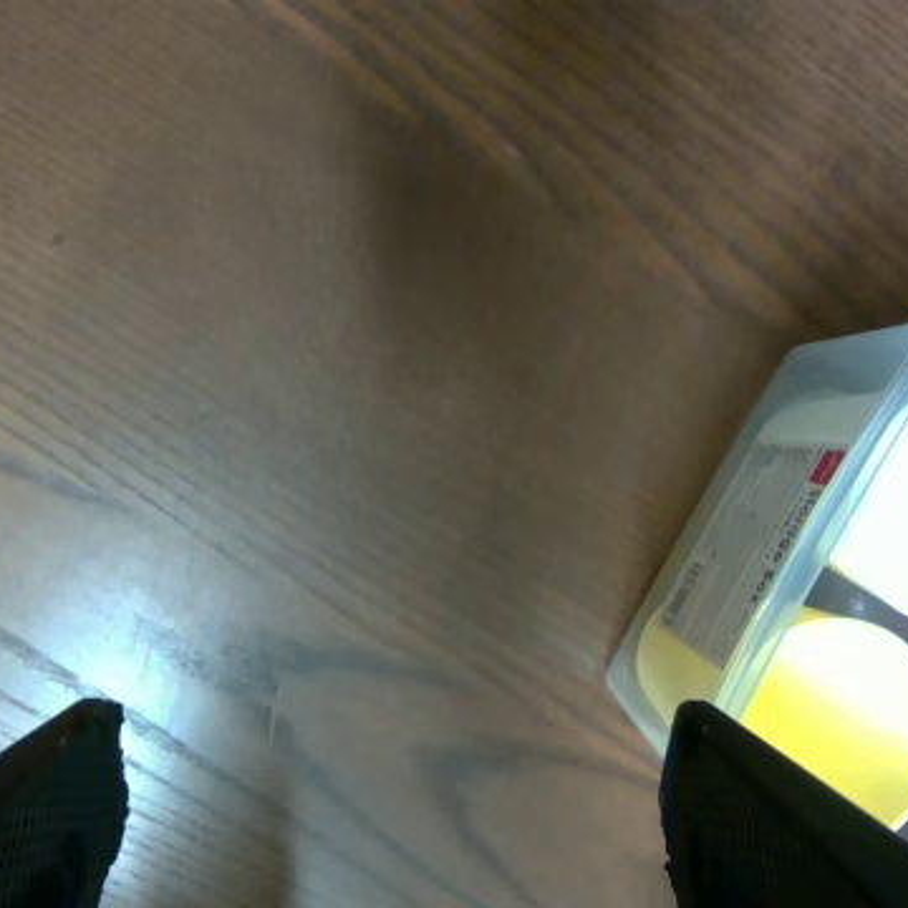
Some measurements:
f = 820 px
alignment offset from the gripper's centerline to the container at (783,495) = Right by 5.2 inches, then down by 2.3 inches.
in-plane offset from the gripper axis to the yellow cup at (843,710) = Right by 5.7 inches, then down by 4.4 inches.
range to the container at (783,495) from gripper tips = 8.6 inches.
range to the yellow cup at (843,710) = 10.0 inches.
